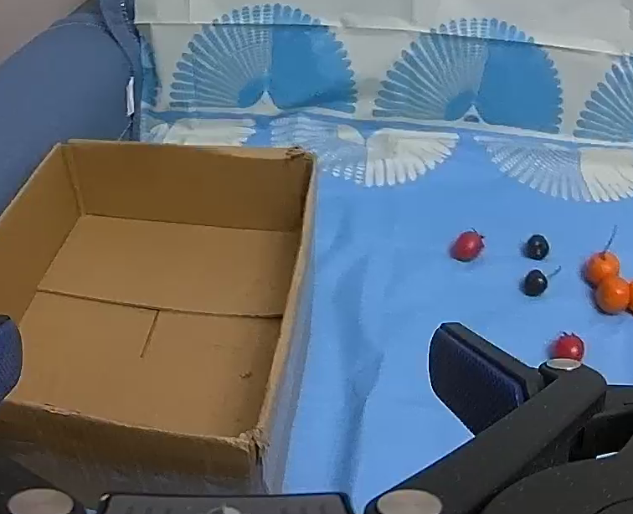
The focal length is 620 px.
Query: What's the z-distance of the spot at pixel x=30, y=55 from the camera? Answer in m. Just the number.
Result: 0.752
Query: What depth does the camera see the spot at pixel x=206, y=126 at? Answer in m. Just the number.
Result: 0.878
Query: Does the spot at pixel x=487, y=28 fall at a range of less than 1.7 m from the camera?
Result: Yes.
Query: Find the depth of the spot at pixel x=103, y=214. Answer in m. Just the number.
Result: 0.682
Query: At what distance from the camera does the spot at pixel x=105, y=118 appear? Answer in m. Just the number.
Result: 0.763
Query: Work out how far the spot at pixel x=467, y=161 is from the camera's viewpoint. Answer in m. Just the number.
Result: 0.795
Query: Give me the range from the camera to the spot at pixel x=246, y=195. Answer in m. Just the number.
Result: 0.646
